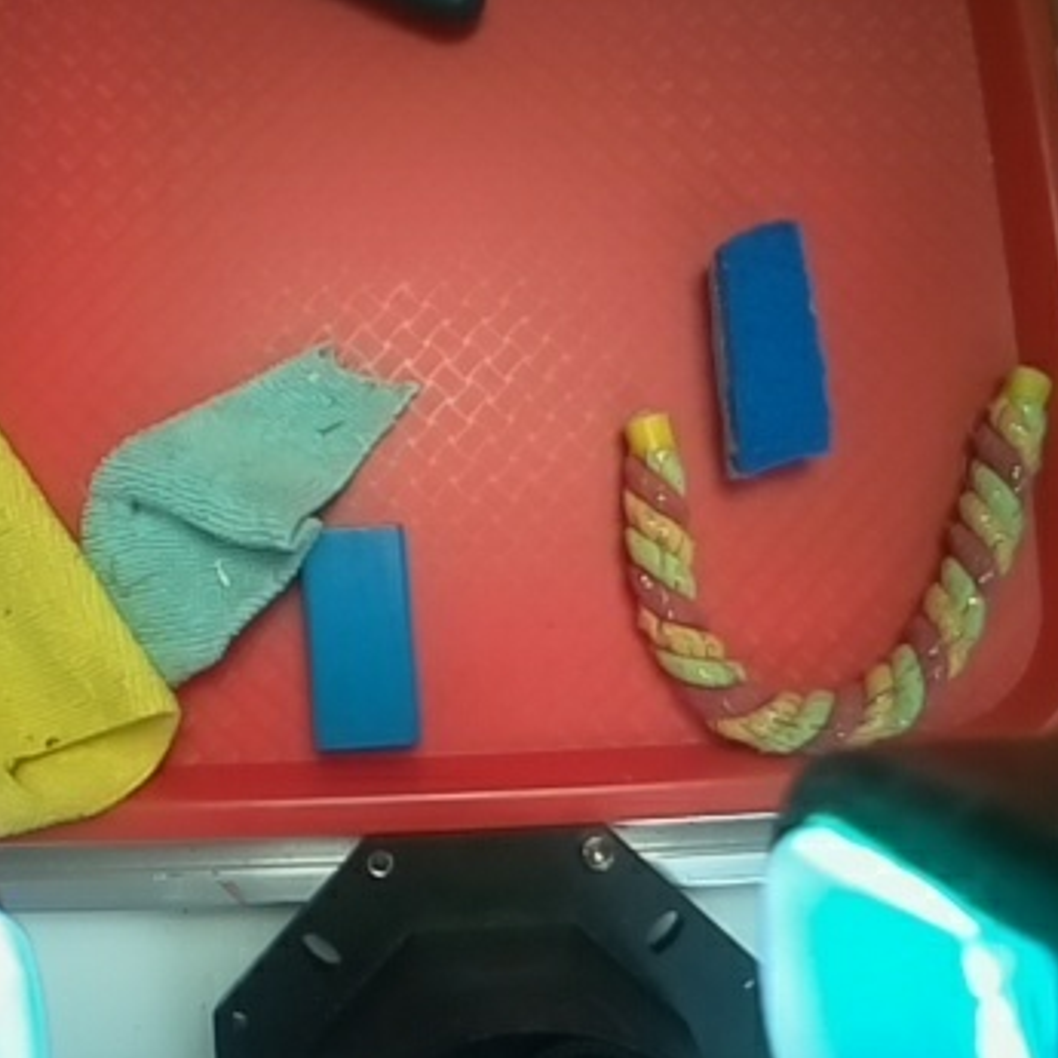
From one end to the other, the blue block at 771,348 is roughly 2.8 inches.
The estimated width of the blue block at 771,348 is 1.2 inches.
The red tray at 400,136 lies at roughly 12.2 inches from the camera.
